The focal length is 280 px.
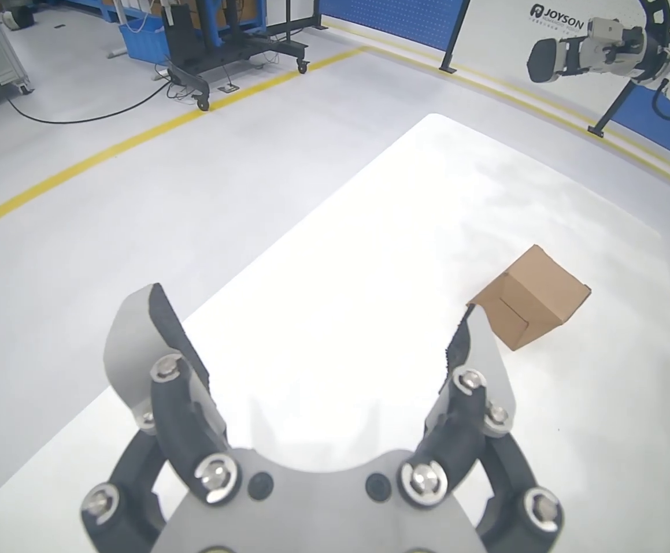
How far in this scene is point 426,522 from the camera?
51mm

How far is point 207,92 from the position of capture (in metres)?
1.70

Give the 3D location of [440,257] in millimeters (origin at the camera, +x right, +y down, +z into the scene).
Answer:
(157, -28, 419)

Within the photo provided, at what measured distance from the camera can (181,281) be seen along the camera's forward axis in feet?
3.40

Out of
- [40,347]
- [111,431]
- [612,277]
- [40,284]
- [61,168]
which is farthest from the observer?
[61,168]

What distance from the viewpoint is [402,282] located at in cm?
37.8

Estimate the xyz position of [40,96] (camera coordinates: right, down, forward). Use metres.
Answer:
(-2.139, -1.330, 1.783)

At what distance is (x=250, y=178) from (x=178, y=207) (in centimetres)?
38.6

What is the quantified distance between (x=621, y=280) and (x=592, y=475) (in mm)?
355

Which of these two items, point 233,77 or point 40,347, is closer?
point 40,347

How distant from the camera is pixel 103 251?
1.07 meters

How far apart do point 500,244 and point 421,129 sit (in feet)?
1.14

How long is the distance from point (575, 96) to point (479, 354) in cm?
334.6

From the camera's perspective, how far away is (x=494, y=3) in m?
2.24

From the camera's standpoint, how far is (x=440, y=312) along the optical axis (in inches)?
14.16

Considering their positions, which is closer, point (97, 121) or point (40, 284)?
point (40, 284)

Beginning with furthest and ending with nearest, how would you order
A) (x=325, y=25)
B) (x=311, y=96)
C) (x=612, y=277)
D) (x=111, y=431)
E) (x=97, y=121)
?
(x=325, y=25) > (x=311, y=96) > (x=97, y=121) > (x=612, y=277) > (x=111, y=431)

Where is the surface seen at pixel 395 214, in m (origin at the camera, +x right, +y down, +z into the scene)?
(0.098, -0.100, 0.461)

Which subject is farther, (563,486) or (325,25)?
(325,25)

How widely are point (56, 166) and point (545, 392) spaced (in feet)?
7.05

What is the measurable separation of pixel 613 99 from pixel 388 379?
10.698ft

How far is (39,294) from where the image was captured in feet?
3.06

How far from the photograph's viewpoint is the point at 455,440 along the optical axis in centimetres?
6.8
